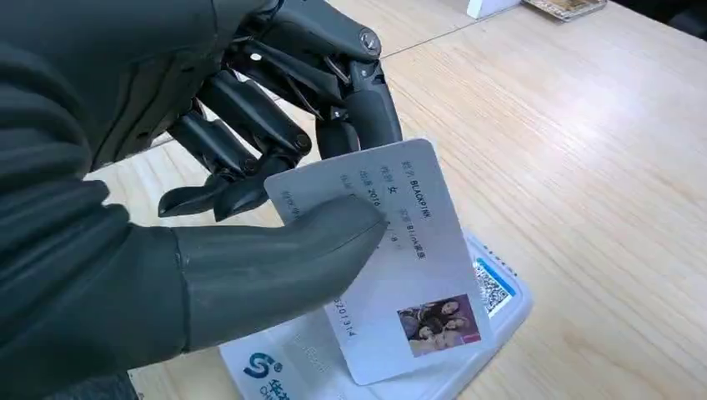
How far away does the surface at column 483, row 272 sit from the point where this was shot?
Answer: ~6.5 inches
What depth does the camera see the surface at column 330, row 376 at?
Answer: ~5.4 inches
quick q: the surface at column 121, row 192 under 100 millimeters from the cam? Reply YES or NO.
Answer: NO
